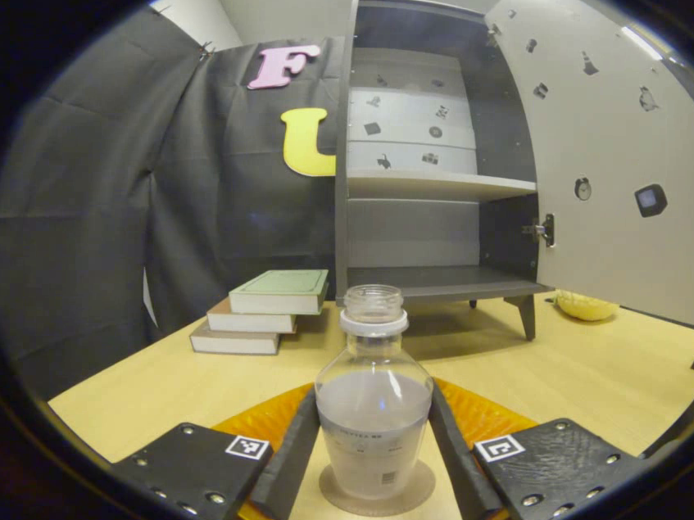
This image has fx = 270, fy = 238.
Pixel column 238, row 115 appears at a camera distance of 811 millimeters.
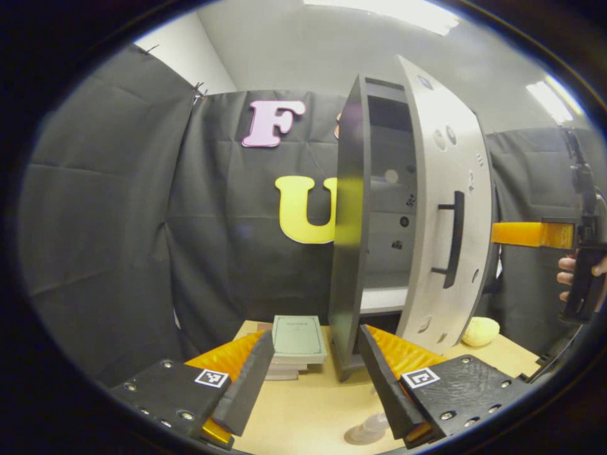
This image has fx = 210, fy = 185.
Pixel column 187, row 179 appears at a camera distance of 817 millimeters.
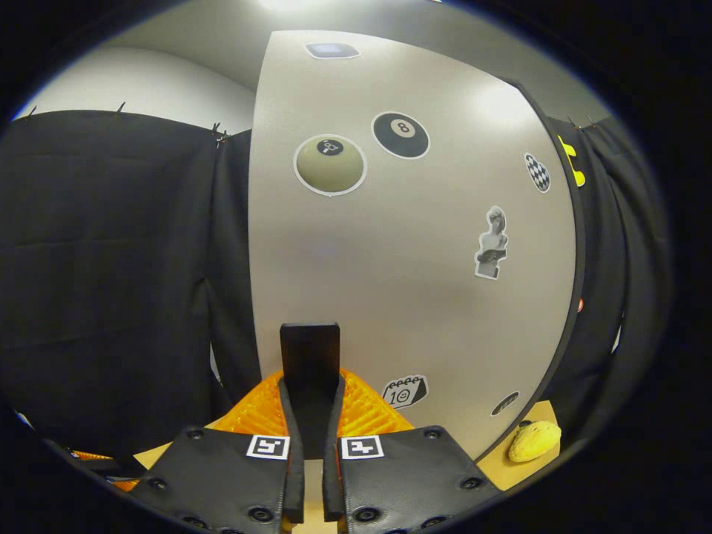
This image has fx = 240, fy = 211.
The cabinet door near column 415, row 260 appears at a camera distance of 140 millimeters.
